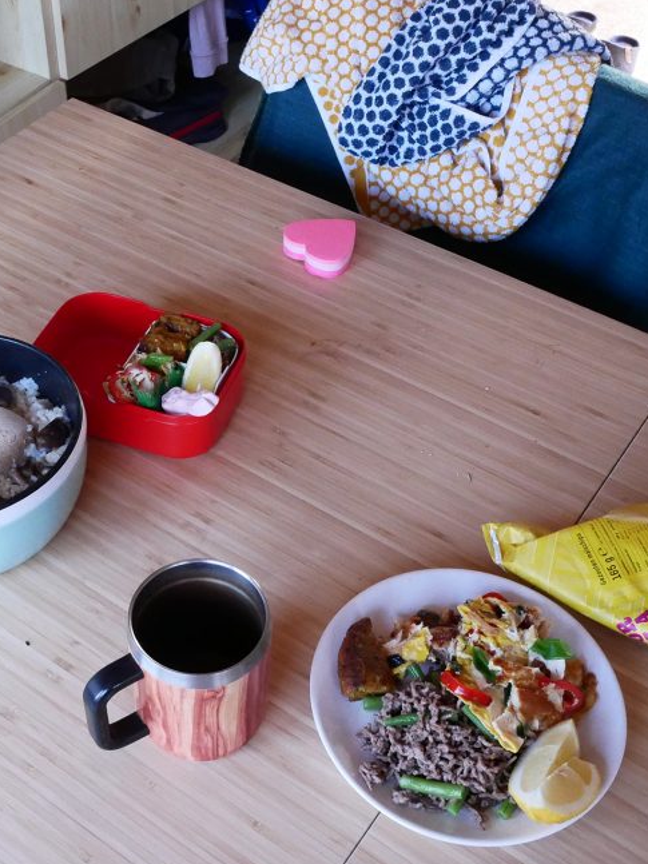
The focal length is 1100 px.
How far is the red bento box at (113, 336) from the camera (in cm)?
107.5
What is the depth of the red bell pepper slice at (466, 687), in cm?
79.3
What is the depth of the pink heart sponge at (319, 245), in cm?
118.0
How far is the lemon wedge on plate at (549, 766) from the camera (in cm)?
76.3
